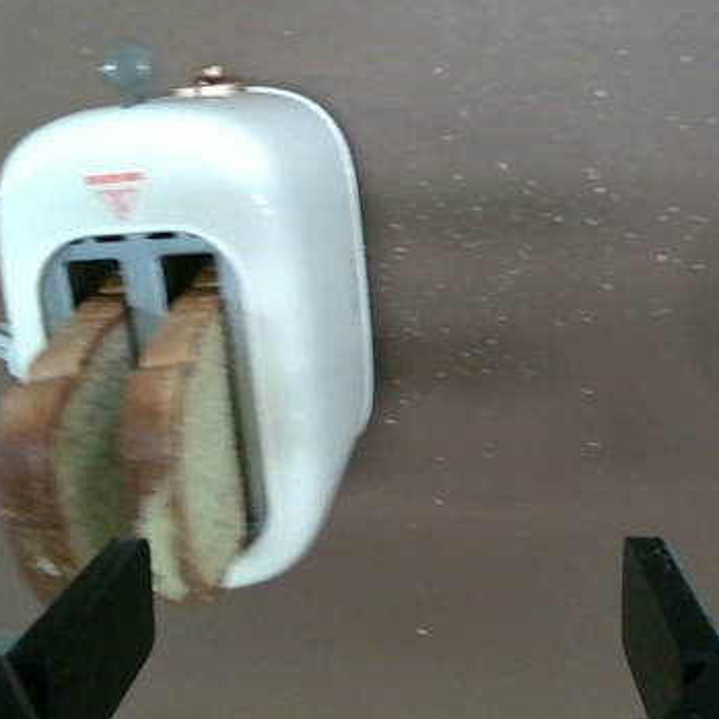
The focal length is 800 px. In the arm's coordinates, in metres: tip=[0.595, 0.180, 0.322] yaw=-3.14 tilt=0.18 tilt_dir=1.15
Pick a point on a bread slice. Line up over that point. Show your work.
Bread slice: at (186, 439)
Going straight down, the gripper lands at: (461, 221)
Offset right in the image ≈ -0.088 m
Offset up in the image ≈ -0.032 m
Image right, in the arm's axes = (cos(yaw), sin(yaw)) = (cos(-3.14), sin(-3.14)) = (-1.000, -0.002)
Image up, in the arm's axes = (-sin(yaw), cos(yaw)) = (0.002, -1.000)
Move = offset right × image right + offset up × image up = -0.088 × (-1.000, -0.002) + (-0.032) × (0.002, -1.000) = (0.088, 0.032) m
New position = tip + move = (0.595, 0.180) + (0.088, 0.032) = (0.683, 0.212) m
Distance to move = √(0.088² + 0.032²) = 0.094 m
Already lined up (within 0.02 m)? 0.094 ≥ 0.02, so no
